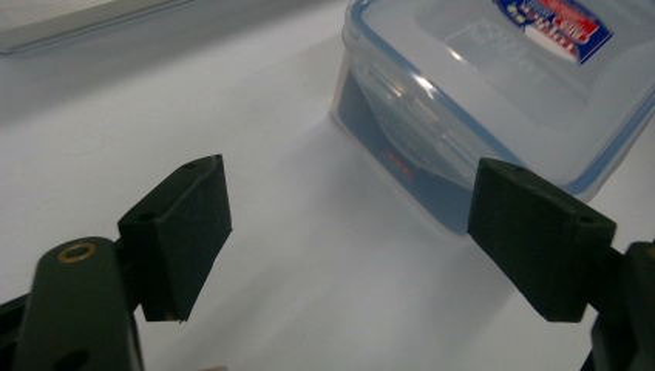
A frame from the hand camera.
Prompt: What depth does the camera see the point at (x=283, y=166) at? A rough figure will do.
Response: 18 centimetres

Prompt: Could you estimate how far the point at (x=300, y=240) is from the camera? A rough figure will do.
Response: 16 centimetres

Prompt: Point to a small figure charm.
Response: This photo doesn't show any small figure charm.

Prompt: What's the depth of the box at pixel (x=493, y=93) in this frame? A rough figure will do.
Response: 13 centimetres

